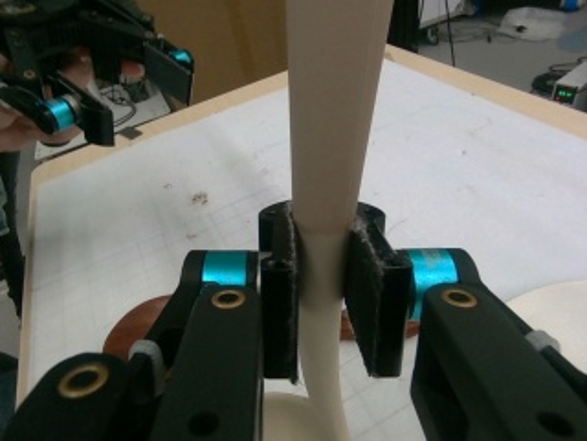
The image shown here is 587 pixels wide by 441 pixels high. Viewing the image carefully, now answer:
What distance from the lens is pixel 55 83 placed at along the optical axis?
207 mm

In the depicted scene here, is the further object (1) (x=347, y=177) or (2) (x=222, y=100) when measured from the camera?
(2) (x=222, y=100)

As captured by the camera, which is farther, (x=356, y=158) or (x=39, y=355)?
(x=39, y=355)

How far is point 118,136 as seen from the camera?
55.2 cm

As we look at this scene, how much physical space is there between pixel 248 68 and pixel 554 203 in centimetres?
177.6

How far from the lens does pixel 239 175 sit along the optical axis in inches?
16.71

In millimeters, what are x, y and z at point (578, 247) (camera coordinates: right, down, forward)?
(200, 19, 287)

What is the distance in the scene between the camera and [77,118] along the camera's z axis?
202 mm

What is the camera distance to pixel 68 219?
1.364ft

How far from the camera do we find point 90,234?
39.1 centimetres

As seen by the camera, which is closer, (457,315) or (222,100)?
(457,315)

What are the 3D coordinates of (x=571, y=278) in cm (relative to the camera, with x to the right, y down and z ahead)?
(18.3, 3.8, 26.9)

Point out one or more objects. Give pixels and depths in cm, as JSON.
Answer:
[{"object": "pale spoon", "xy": [332, 120], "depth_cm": 7.1}]

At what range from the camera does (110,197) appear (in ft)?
1.424

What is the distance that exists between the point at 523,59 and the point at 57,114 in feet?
7.567

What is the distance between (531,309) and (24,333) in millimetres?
364

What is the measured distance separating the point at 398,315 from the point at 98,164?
0.507 meters

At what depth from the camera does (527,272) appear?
0.909ft
